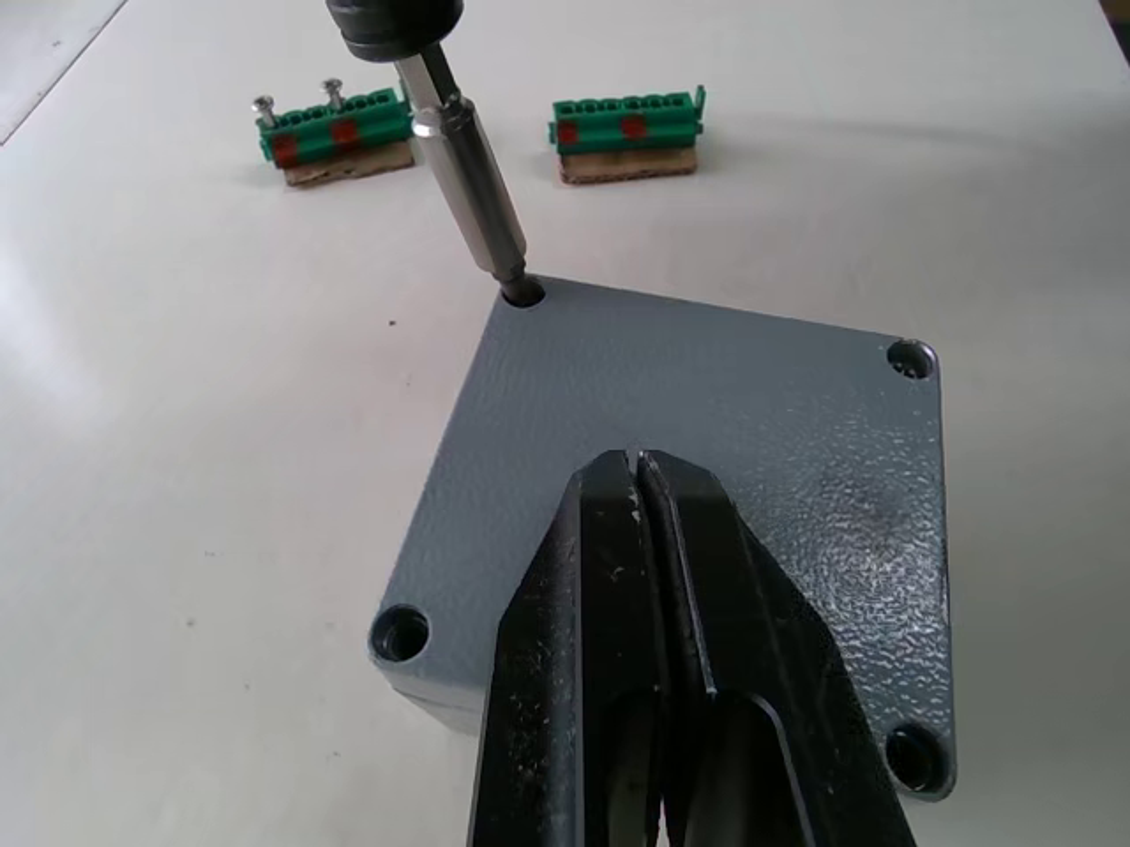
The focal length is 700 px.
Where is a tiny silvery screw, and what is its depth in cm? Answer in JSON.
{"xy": [265, 104], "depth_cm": 21.6}
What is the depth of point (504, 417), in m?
0.111
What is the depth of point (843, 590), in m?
0.098
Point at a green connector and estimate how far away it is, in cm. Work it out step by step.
Pixel: (648, 122)
Opposite edges: (549, 132), (701, 115)
Span in pixels = sqrt((701 - 549)**2 + (132 - 115)**2) = 153 px
Actual span ~ 4.9 cm
Depth = focal length * actual span / span in pixels = 700 * 4.9 / 153 = 22.4 cm
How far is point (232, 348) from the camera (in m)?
0.196
